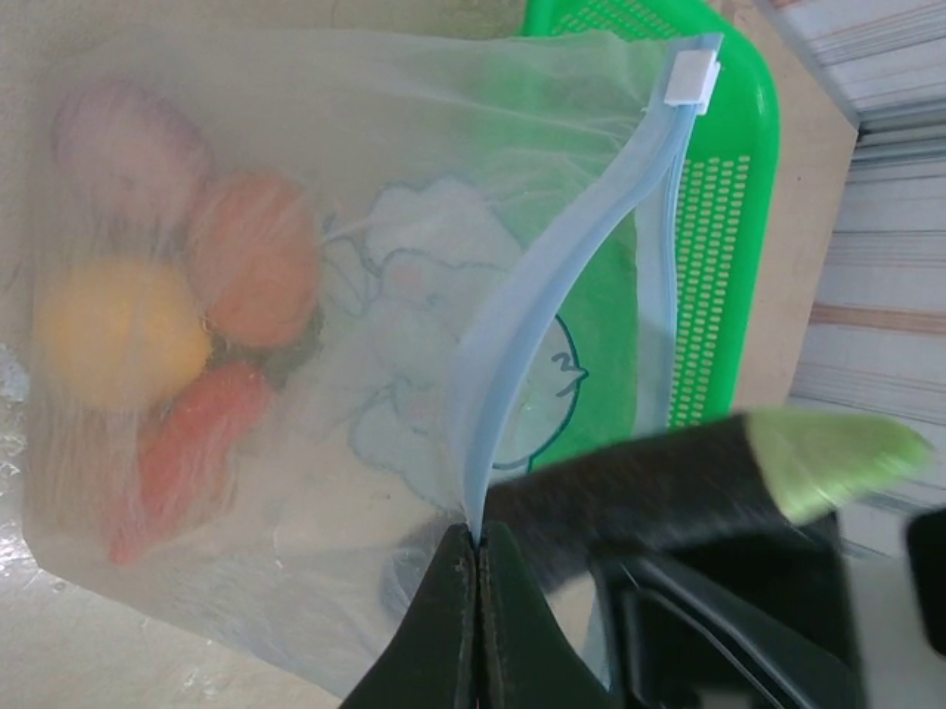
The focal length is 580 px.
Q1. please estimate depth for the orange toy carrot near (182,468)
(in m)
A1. 0.306 metres.

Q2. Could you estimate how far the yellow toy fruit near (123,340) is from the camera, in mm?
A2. 294 millimetres.

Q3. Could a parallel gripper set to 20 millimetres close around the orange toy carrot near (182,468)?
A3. No.

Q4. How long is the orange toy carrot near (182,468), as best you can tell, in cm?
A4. 12.1 centimetres.

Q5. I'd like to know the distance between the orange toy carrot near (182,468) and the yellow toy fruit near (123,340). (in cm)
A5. 7.4 centimetres.

